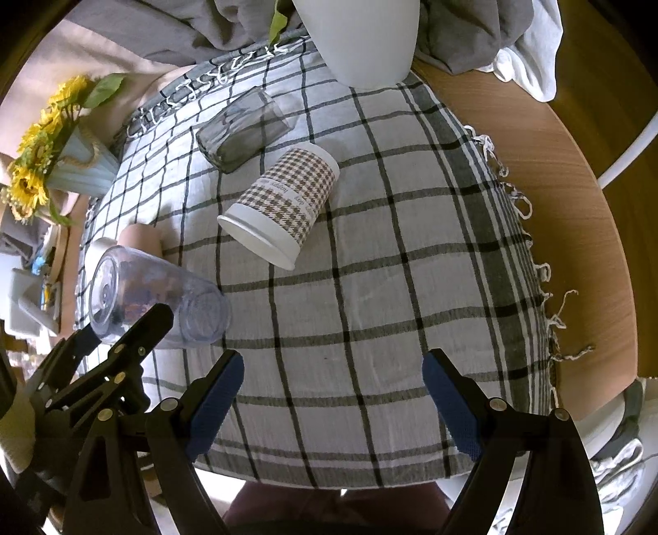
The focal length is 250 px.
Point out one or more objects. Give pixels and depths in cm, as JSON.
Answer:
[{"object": "cloth", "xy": [370, 288], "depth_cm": 19.9}]

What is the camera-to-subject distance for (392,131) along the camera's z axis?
0.730 feet

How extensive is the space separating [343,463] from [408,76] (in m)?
0.43

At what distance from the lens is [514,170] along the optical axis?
0.629ft

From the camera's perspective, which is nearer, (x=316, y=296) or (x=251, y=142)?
(x=316, y=296)

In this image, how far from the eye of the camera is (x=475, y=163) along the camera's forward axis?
19.2 cm

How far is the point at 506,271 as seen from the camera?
0.17m

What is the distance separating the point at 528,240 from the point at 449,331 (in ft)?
0.36

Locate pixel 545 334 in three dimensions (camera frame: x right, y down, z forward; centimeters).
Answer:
(18.0, 4.4, 15.5)

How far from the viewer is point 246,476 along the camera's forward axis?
18.8cm

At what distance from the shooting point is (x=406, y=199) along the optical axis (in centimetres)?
20.6

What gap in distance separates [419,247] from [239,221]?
0.14 meters

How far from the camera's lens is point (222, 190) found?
255 mm

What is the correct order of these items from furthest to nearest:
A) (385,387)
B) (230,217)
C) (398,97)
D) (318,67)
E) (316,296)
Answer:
(318,67) → (398,97) → (316,296) → (385,387) → (230,217)

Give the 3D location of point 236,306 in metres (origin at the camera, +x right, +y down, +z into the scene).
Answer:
(-0.089, 0.022, 0.222)

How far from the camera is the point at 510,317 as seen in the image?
0.17 m

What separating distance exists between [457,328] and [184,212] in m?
0.31

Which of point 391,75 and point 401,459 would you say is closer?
point 401,459
